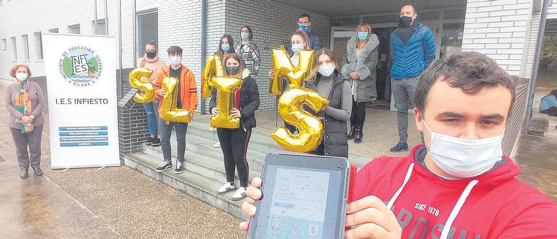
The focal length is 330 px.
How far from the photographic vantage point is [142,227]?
382 cm

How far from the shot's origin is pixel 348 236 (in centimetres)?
95

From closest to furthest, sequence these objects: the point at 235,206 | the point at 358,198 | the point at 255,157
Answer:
the point at 358,198 < the point at 235,206 < the point at 255,157

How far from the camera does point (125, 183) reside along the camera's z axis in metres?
5.19

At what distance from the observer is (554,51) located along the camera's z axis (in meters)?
26.2

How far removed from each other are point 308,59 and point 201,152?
141 inches

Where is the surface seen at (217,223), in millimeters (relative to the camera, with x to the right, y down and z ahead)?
(-731, 1235, 3930)

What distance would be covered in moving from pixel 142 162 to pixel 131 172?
297 millimetres

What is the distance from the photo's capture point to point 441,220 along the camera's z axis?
104 centimetres

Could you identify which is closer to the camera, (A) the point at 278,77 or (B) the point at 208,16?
(A) the point at 278,77

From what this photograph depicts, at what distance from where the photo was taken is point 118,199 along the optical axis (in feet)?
15.0

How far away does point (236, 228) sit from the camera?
12.5ft

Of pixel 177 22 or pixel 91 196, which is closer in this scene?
pixel 91 196

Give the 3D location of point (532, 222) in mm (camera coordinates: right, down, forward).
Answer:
(701, 284, 906)

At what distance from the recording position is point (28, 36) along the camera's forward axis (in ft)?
55.4

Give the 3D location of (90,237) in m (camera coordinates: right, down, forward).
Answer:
(-2.05, 1.28, 3.58)

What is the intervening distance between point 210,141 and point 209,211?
6.12 ft

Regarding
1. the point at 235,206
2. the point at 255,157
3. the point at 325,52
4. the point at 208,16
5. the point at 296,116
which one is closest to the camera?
the point at 296,116

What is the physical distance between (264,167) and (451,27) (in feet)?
28.0

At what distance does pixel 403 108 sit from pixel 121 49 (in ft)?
16.7

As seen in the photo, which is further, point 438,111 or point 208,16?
point 208,16

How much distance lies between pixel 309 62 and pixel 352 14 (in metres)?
7.81

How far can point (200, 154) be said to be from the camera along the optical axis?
5.59 meters
